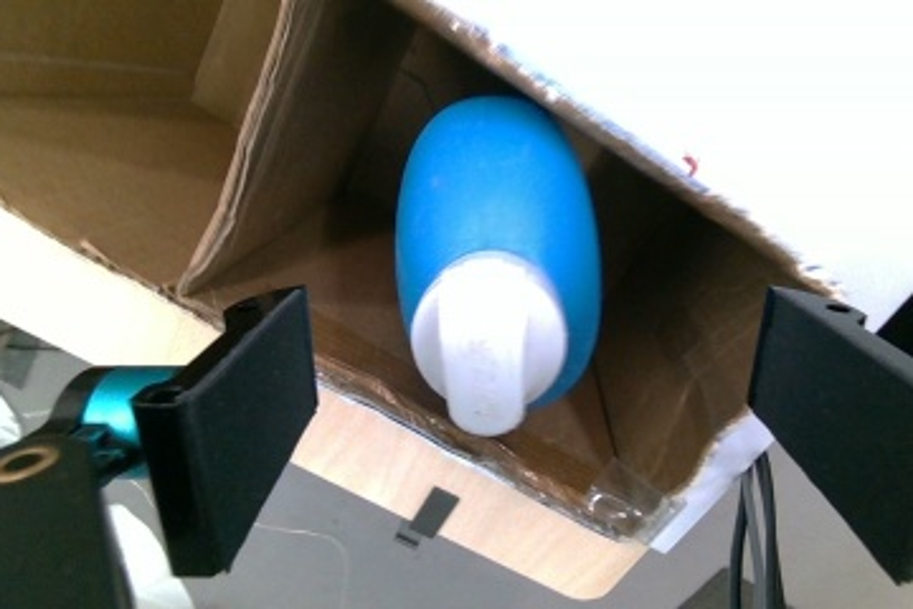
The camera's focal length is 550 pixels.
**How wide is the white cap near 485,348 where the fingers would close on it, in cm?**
Probably around 3.2 centimeters.

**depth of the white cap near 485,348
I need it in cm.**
10.8 centimeters, roughly.

